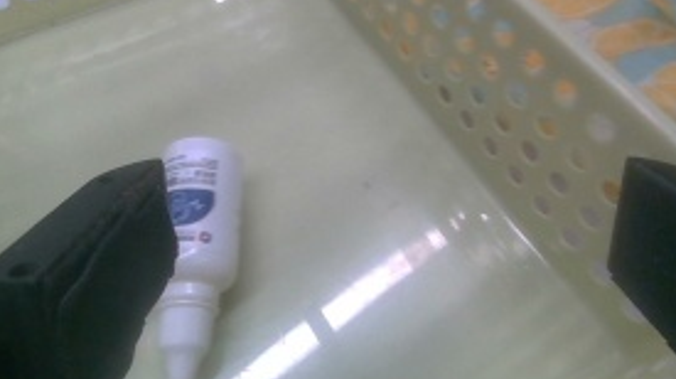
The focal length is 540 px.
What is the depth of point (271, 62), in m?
0.26
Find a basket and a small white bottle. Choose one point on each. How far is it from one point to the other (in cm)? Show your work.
Basket: at (256, 8), depth ≈ 27.8 cm
Small white bottle: at (202, 166), depth ≈ 19.0 cm
Offset across the image ≈ 8.0 cm
Depth offset = 27.8 − 19.0 = 8.8 cm
Distance = √(offset across the image² + depth offset²) = √(8.0² + 8.8²) = 11.9 cm
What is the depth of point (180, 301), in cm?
16.9
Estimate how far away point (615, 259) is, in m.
0.09
